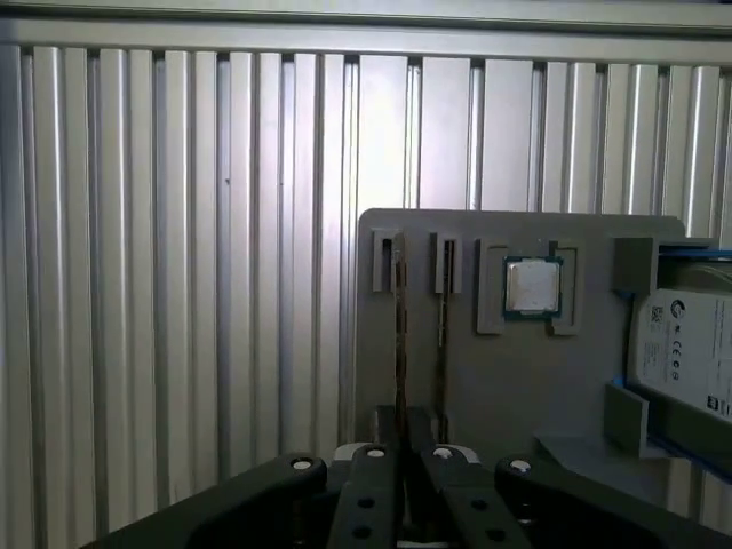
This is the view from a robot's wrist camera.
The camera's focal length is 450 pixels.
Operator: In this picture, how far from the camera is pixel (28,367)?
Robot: 28.3 cm
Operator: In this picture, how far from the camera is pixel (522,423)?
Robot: 28.5 cm
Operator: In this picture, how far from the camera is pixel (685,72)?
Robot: 28.1 cm
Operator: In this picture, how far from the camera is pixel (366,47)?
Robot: 27.5 cm
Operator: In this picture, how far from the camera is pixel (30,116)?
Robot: 27.3 cm
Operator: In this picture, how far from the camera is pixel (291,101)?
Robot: 27.7 cm
